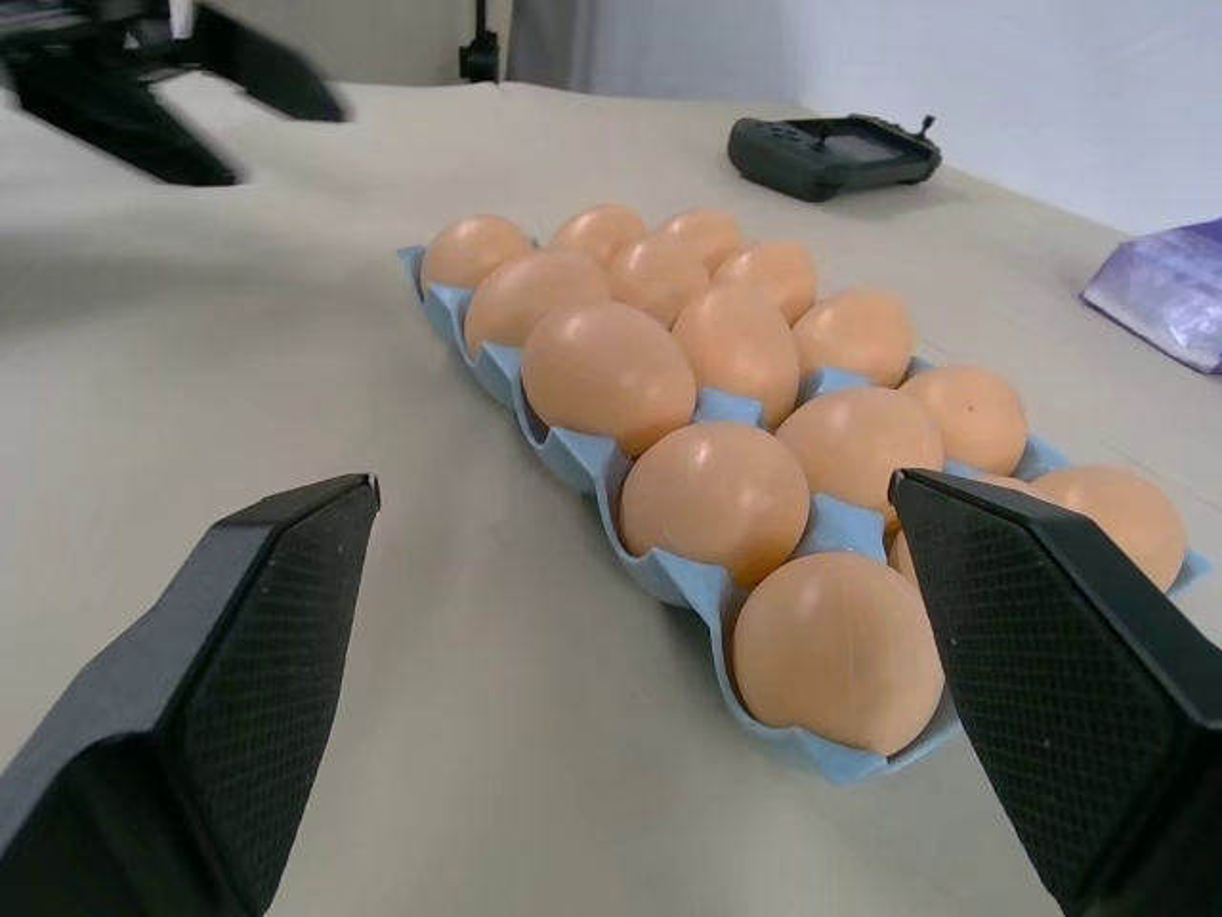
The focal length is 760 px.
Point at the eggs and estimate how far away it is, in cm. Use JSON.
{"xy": [716, 501], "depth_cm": 17.7}
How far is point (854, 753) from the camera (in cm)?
14.5
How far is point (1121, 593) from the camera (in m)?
0.066
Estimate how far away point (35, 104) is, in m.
0.250
